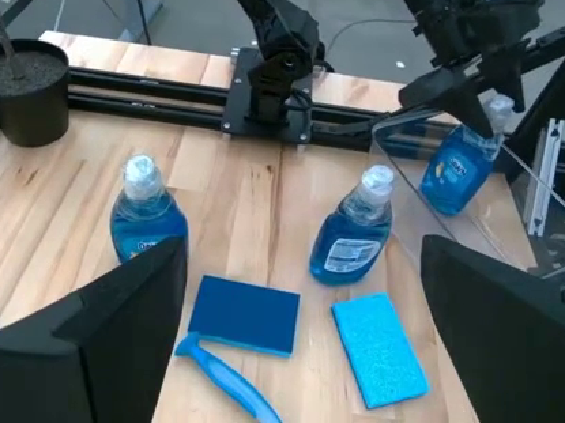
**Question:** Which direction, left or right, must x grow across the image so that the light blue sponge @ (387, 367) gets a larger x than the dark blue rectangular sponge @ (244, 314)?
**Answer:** right

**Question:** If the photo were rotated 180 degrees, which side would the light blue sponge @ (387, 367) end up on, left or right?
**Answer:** left

